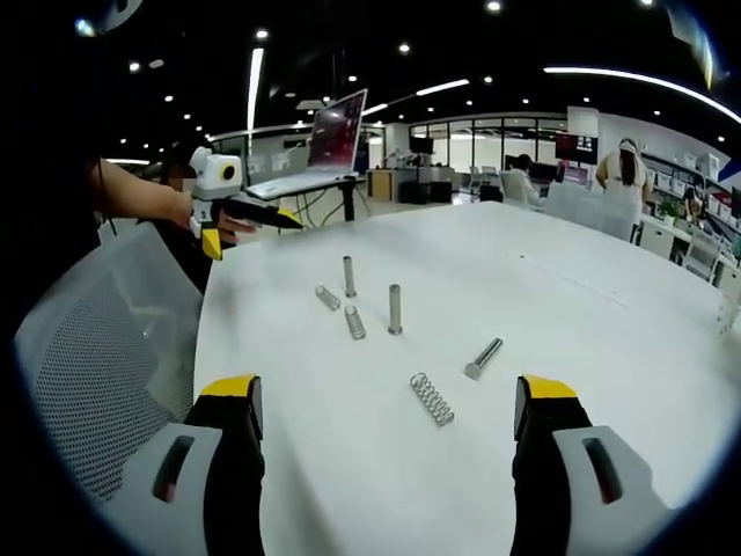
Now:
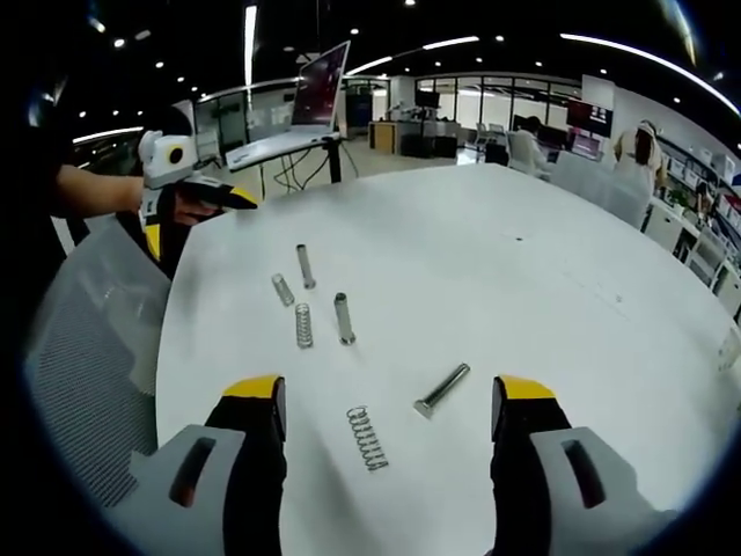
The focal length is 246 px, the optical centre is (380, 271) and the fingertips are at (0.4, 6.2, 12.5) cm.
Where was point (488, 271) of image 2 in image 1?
[500, 280]
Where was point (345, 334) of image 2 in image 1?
[394, 325]
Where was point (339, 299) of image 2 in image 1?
[393, 288]
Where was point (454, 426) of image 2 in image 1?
[497, 386]
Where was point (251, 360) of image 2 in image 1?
[304, 354]
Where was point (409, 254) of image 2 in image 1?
[432, 270]
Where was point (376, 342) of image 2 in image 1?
[420, 331]
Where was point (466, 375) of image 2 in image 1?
[500, 347]
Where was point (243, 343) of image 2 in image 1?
[295, 340]
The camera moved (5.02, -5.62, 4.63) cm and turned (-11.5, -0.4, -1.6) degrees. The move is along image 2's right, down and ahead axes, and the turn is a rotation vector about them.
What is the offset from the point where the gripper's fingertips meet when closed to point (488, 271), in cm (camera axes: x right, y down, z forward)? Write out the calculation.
In image 1: (500, 280)
Lens distortion: small
Without the rotation = (500, 280) rotated by (11.5, 0.4, 1.6) degrees = (504, 234)
Disparity in y = 234 - 271 = -37 px
Pixels from centre = 234 - 271 = -37 px
Depth = (focal length × move down - pixels from centre × move ahead) / disparity = (246 × (-5.62) - (-37) × 4.63) / (-37) = (-1382.52 - (-171.31)) / (-37) = -1211.21 / (-37) = 32.7 cm
Right of the camera ≈ 15.3 cm
Down from the camera ≈ 0.0 cm
From the fingertips = (right, down, depth) - fingertips = (15.3, 0.0, 32.7) - (0.4, 6.2, 12.5) = (14.9, -6.2, 20.2) cm
If I closed now, would that point be between the fingertips? no
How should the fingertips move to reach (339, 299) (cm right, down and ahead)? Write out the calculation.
In image 1: (393, 288)
Lens distortion: small
Without the rotation = (393, 288) rotated by (11.5, 0.4, 1.6) degrees = (395, 239)
Disparity in y = 239 - 299 = -60 px
Pixels from centre = 239 - 271 = -32 px
Depth = (focal length × move down - pixels from centre × move ahead) / disparity = (246 × (-5.62) - (-32) × 4.63) / (-60) = (-1382.52 - (-148.16)) / (-60) = -1234.36 / (-60) = 20.6 cm
Right of the camera = (x - centre x) × depth / focal length = (339 - 380) × 20.6 / 246 = -3.4 cm
Down from the camera = (y - centre y) × depth / focal length = (299 - 271) × 20.6 / 246 = 2.3 cm
From the fingertips = (right, down, depth) - fingertips = (-3.4, 2.3, 20.6) - (0.4, 6.2, 12.5) = (-3.8, -3.9, 8.1) cm
If I closed now, would that point be between the fingertips? no
